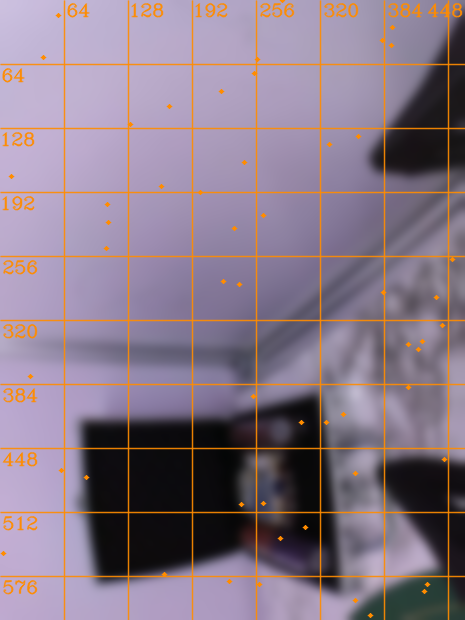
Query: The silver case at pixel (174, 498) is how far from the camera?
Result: Looks like 364 mm.
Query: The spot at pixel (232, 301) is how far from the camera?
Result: Looks like 399 mm.
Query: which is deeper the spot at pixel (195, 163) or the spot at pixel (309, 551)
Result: It would be the spot at pixel (309, 551).
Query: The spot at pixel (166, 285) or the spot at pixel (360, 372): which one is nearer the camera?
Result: Going with the spot at pixel (360, 372).
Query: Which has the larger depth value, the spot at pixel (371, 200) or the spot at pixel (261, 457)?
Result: The more distant is the spot at pixel (261, 457).
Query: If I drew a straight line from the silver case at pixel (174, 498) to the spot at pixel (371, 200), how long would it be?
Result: The distance is about 390 mm.
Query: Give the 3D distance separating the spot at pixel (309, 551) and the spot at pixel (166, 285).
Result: The distance is about 311 mm.
